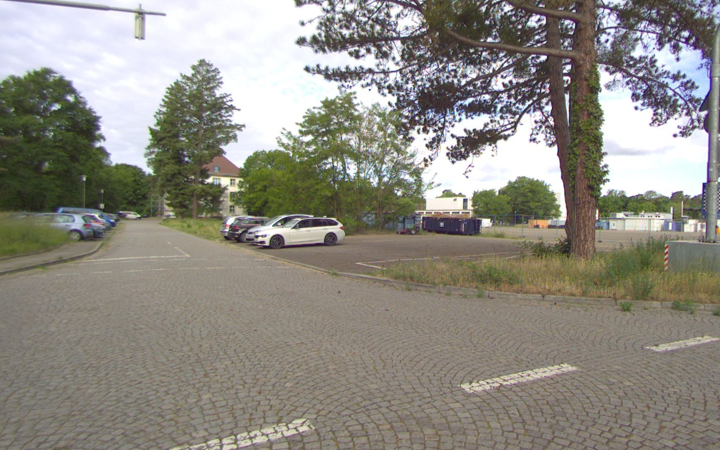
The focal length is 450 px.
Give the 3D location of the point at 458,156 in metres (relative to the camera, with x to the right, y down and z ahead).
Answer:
(4.45, -2.94, 20.06)

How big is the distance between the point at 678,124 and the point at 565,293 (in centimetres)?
1160

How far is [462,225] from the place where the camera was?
1647 inches

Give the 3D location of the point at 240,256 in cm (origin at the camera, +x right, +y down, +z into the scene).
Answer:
(-428, 109, 1673)

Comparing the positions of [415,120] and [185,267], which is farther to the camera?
[415,120]

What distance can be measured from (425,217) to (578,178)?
34222 millimetres

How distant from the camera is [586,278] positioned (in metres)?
9.97

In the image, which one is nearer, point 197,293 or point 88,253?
point 197,293

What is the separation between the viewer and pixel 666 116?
17.8 metres

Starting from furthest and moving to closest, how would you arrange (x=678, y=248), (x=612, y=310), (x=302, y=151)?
(x=302, y=151), (x=678, y=248), (x=612, y=310)

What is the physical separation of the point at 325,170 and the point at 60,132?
73983mm

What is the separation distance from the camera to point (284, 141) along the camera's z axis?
108 feet

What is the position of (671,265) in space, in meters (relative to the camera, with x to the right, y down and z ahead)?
(6.91, 0.88, 9.57)

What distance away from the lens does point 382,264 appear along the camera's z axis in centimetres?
1365

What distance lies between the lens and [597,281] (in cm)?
966

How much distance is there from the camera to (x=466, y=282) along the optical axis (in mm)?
9763

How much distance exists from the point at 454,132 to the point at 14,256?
15.9 meters

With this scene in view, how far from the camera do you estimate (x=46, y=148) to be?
82.4 metres

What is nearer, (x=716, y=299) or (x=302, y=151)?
(x=716, y=299)

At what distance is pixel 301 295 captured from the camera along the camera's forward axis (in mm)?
8857

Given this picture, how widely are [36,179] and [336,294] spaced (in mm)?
92948

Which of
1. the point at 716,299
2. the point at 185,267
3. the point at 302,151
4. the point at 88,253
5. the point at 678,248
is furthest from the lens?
the point at 302,151

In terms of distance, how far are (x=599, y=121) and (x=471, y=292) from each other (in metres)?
6.78
